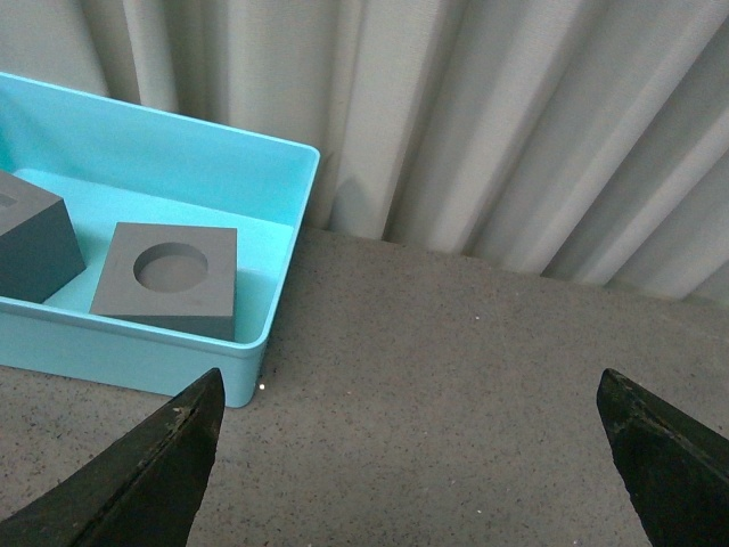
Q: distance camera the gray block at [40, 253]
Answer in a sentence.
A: The depth is 349 mm.
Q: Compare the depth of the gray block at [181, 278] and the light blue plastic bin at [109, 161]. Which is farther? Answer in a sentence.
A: I'd go with the light blue plastic bin.
